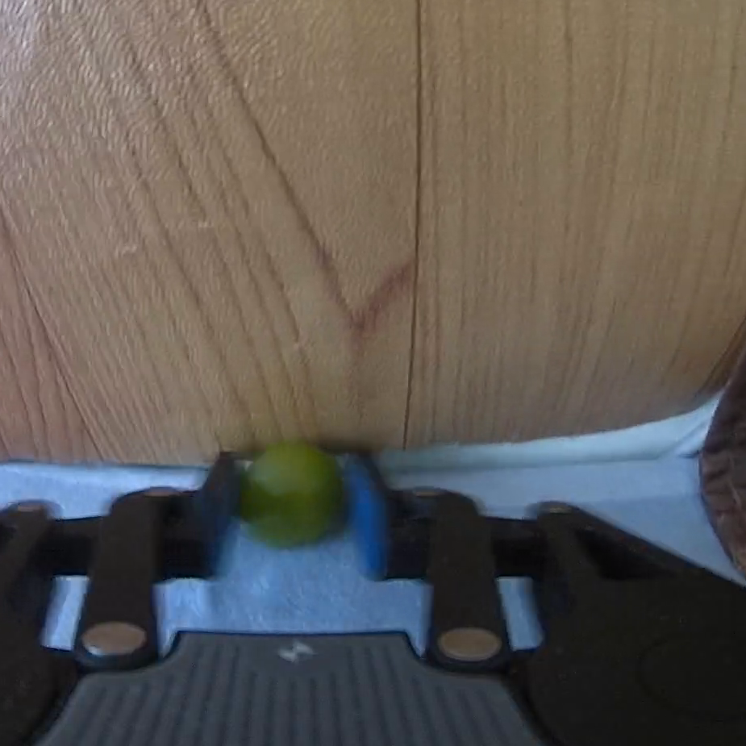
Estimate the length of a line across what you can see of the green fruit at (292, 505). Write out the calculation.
Physical size ≈ 2.5 cm
Opposite edges: (292, 443), (292, 546)
Size in the image = 546 - 443 = 103 px
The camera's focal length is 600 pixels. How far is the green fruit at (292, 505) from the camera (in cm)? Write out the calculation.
Distance = focal length · physical size / size in the image = 600 · 2.5 / 103 = 14.6 cm
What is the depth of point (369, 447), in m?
0.175
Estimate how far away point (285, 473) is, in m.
0.138
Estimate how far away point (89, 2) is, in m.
0.099
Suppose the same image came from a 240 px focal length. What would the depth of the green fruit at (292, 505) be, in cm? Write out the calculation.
Distance = focal length · physical size / size in the image = 240 · 2.5 / 103 = 5.8 cm
